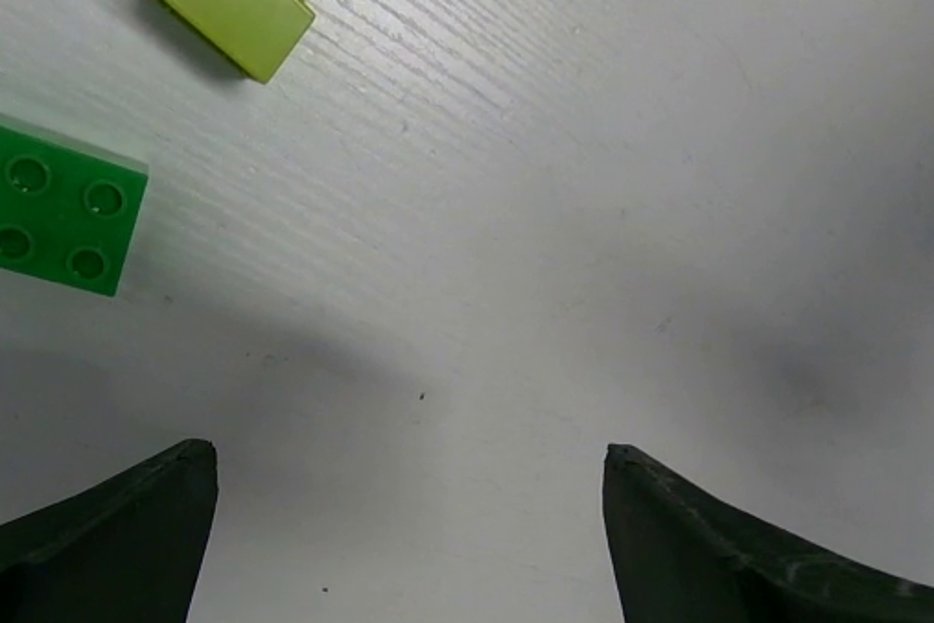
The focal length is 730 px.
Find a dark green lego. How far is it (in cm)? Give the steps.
Position in the image: (17, 196)
Endpoints: (5, 267), (44, 129)
Size in pixels = √((44 − 5)² + (267 − 129)²) = 143 px
Real size ≈ 3.3 cm
Depth = focal length × real size ÷ size in pixels = 730 × 3.3 ÷ 143 = 16.8 cm
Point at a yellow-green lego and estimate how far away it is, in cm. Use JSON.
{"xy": [244, 2], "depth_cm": 15.1}
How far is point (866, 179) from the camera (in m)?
0.272
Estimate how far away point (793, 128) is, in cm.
25.0
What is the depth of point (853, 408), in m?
0.323
